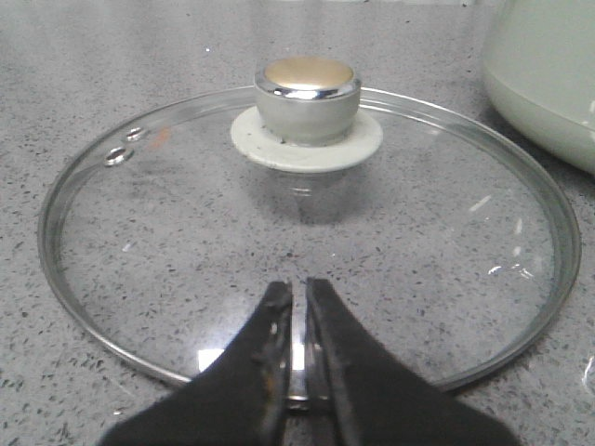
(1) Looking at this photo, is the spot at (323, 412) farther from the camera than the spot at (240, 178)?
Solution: no
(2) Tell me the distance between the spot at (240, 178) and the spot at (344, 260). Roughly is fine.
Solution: Estimated: 8 cm.
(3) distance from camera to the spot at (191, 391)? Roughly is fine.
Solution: Estimated at 6 cm.
